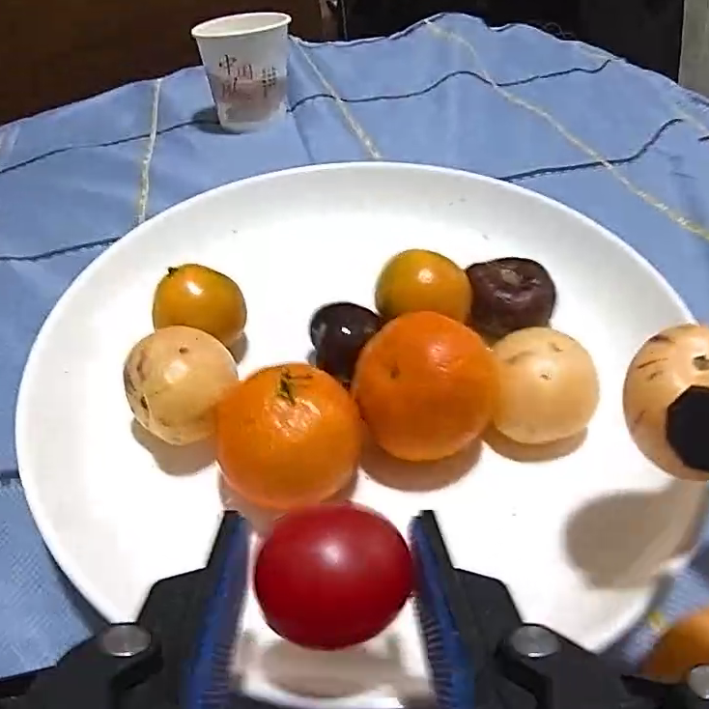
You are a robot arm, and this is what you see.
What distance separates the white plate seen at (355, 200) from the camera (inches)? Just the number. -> 11.4
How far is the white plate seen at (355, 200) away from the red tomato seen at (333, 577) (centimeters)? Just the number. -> 22.9
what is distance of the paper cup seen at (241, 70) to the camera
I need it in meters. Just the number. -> 0.381
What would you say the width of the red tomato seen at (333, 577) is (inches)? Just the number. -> 1.2
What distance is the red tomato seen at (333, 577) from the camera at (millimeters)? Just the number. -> 101
